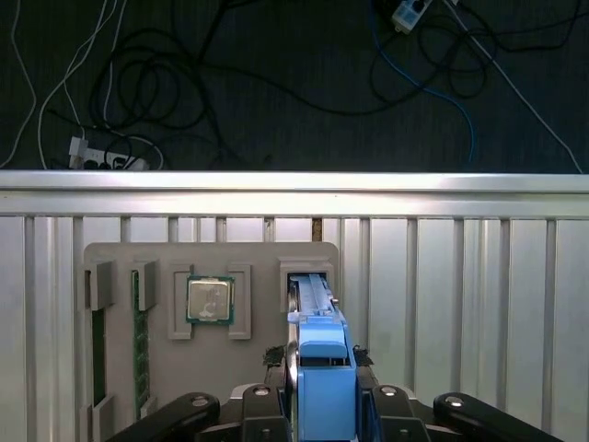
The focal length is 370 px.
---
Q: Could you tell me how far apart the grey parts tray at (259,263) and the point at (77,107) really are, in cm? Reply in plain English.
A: It comes to 110.3 centimetres.
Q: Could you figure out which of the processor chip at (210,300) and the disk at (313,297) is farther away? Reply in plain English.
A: Probably the processor chip.
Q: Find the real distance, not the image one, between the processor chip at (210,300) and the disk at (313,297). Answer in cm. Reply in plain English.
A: roughly 12.0 centimetres
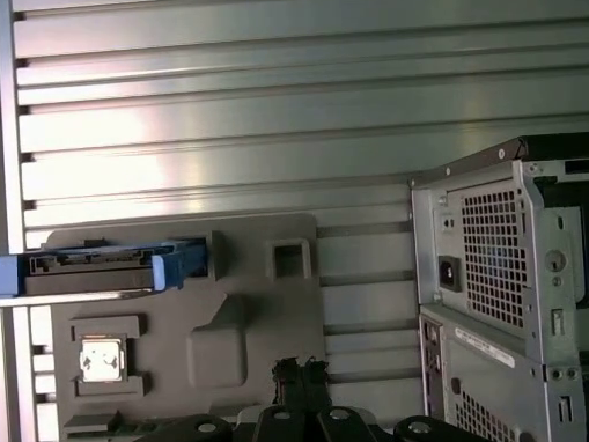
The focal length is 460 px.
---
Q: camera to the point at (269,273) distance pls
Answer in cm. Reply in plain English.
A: Maybe 33.1 centimetres.
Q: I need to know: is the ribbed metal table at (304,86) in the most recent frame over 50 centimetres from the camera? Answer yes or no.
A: No
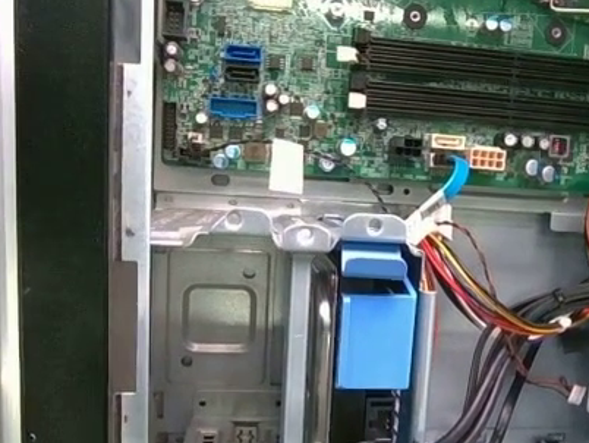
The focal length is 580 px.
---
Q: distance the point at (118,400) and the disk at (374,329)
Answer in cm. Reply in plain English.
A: Looks like 6.7 centimetres.
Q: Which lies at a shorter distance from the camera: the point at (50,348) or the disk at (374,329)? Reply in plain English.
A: It looks like the point at (50,348) is nearer.
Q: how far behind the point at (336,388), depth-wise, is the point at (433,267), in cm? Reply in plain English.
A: The point at (433,267) is farther by 10.1 centimetres.
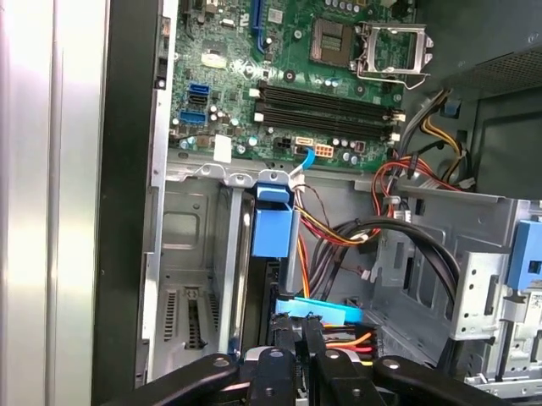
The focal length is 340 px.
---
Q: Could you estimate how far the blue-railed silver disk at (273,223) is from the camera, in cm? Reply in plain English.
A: About 18.6 centimetres from the camera.
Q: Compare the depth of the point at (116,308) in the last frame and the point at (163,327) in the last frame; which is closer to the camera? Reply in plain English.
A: Looks like the point at (116,308) in the last frame.
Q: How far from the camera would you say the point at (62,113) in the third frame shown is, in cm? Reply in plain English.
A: 13.0 centimetres, roughly.
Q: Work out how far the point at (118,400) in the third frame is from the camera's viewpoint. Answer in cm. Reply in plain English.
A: Maybe 14.0 centimetres.
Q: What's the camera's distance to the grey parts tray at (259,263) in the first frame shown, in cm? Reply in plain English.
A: The depth is 29.3 centimetres.
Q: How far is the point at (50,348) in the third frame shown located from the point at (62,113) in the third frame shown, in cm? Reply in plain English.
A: My estimate is 5.2 centimetres.
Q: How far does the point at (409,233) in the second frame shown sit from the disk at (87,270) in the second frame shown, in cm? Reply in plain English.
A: They're about 25.2 centimetres apart.
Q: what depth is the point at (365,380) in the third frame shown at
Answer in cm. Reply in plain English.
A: Around 15.6 centimetres.
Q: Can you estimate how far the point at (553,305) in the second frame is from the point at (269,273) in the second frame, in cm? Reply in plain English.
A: Straight line: 18.1 centimetres.
